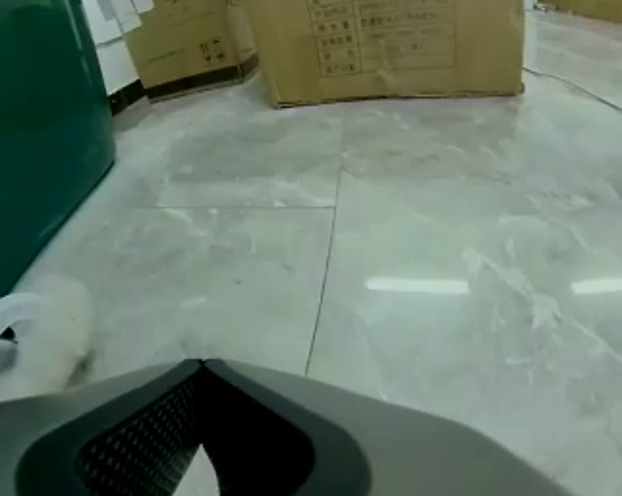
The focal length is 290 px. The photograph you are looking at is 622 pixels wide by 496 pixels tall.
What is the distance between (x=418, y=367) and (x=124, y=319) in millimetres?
281

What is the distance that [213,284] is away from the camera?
296mm

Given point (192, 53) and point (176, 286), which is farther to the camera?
point (192, 53)

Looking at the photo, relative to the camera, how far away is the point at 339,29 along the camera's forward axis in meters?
0.502

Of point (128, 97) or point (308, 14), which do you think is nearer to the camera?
point (308, 14)

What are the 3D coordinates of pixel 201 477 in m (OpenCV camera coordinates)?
(-0.063, 0.166, 0.170)

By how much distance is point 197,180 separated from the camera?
459 mm

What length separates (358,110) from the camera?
0.574 m

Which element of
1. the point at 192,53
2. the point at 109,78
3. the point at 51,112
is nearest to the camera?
the point at 51,112

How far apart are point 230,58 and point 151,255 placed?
84.9cm

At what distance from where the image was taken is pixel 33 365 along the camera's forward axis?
0.172 meters

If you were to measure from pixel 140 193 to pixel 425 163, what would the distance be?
1.543 feet

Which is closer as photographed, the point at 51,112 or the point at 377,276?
the point at 377,276

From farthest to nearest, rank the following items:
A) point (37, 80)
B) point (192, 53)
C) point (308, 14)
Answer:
point (192, 53) > point (308, 14) > point (37, 80)

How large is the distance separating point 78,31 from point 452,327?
755 millimetres

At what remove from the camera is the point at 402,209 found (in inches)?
13.94

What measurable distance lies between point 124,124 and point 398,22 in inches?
36.37

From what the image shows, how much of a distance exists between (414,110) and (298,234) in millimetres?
385

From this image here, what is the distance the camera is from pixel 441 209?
0.348 m

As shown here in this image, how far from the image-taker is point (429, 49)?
508mm

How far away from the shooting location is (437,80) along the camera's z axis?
1.808 ft

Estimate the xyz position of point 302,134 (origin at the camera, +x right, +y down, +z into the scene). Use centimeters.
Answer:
(-0.9, -21.1, 52.9)

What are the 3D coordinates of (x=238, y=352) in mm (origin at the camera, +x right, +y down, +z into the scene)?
(-58, 91, 242)
